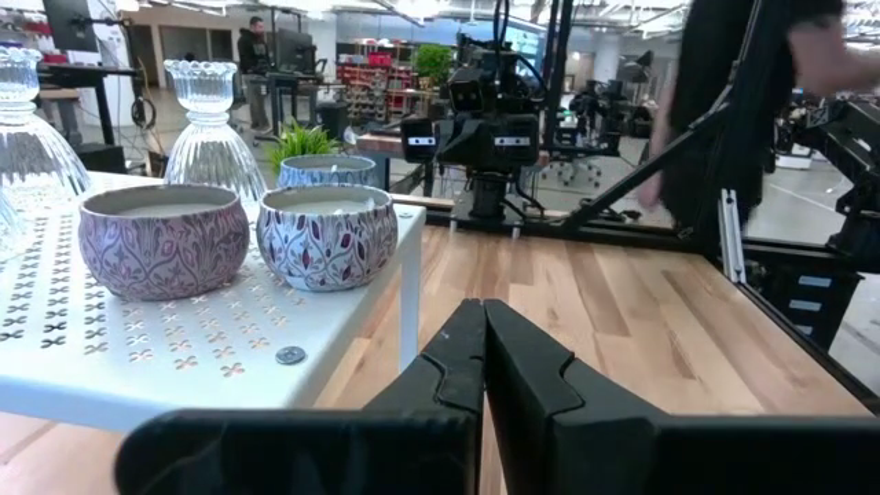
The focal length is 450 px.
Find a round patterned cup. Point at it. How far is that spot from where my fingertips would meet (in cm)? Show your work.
Where the fingertips would meet: at (484, 329), depth ≈ 11.0 cm
Round patterned cup: at (325, 224), depth ≈ 18.5 cm
Ahead = object depth - fingertip depth = 18.5 - 11.0 = 7.5 cm
Right of the fingertips ≈ -5.9 cm
Down from the fingertips ≈ -3.0 cm
Straight-line distance = √(ahead² + right² + down²) = √(7.5² + (-5.9)² + (-3.0)²) = 10.0 cm
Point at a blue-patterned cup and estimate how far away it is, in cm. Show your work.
Location: (310, 169)
Opposite edges: (281, 171), (376, 171)
Size in pixels = 376 - 281 = 95 px
Physical size ≈ 5.7 cm
Distance = focal length × physical size / size in pixels = 450 × 5.7 / 95 = 27.0 cm
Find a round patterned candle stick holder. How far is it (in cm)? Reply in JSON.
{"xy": [212, 160], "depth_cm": 28.2}
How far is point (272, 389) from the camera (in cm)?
13.0
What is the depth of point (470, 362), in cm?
7.4
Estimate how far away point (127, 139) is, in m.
4.080
